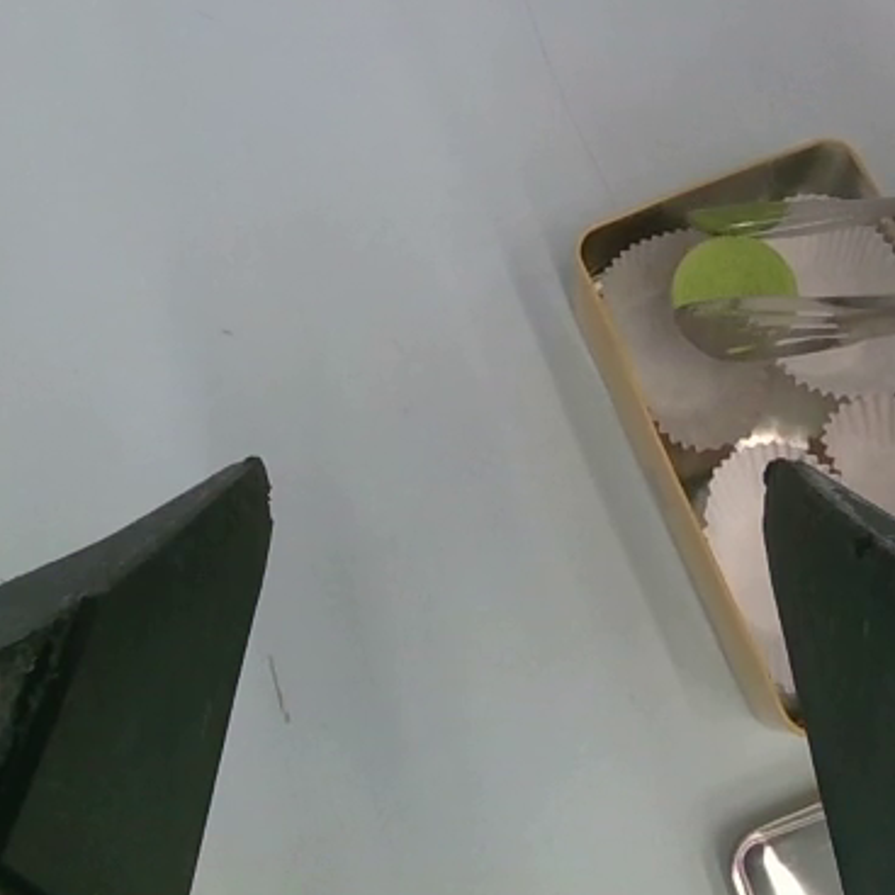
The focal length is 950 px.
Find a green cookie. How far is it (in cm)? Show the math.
Position in the image: (723, 268)
Endpoints: (674, 274), (785, 261)
Span in the image = √((785 - 674)² + (274 - 261)²) = 112 px
Actual span ≈ 4.2 cm
Distance from the camera = focal length × actual span / span in the image = 950 × 4.2 / 112 = 35.6 cm
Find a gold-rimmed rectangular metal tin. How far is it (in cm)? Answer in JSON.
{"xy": [825, 166], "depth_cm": 36.5}
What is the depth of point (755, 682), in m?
0.32
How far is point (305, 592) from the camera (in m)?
0.36
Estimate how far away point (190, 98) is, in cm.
43.7
